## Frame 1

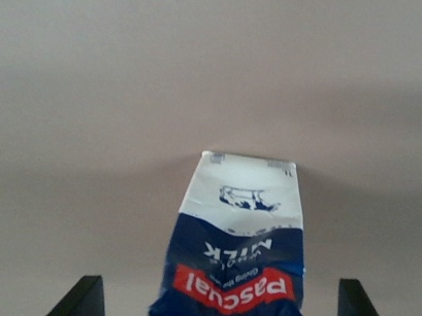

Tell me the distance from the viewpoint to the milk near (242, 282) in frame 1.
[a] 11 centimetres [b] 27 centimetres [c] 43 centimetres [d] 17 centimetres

[d] 17 centimetres

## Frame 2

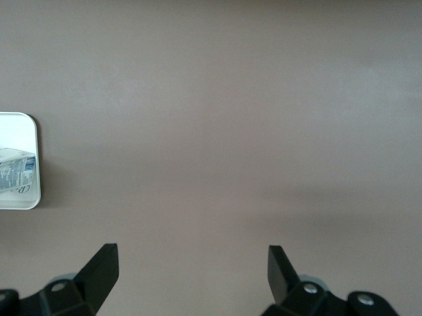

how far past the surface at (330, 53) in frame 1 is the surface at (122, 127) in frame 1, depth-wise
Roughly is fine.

4 centimetres

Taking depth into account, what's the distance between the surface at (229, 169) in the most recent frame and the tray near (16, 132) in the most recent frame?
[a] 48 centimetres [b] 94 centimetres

[a] 48 centimetres

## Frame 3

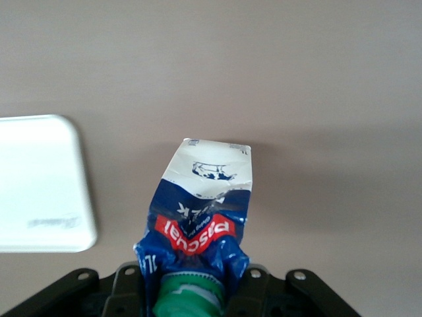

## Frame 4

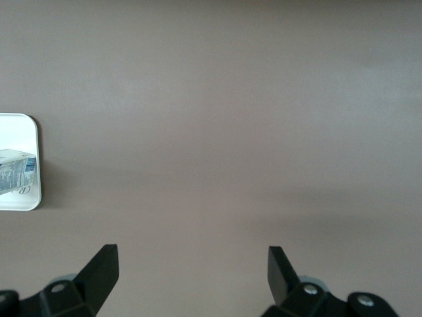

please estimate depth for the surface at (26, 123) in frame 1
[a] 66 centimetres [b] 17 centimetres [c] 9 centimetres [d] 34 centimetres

[d] 34 centimetres

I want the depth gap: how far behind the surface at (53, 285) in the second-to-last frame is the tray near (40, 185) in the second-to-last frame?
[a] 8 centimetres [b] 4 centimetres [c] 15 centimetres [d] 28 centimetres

[d] 28 centimetres

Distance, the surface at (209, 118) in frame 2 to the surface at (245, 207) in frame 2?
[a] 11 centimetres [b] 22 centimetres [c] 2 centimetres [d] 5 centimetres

[b] 22 centimetres

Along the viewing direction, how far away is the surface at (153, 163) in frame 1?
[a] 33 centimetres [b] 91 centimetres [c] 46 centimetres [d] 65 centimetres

[a] 33 centimetres

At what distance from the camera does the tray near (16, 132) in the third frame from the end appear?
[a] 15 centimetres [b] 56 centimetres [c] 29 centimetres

[b] 56 centimetres

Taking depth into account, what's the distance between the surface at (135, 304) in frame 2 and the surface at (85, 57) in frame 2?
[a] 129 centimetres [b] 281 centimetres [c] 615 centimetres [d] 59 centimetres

[d] 59 centimetres

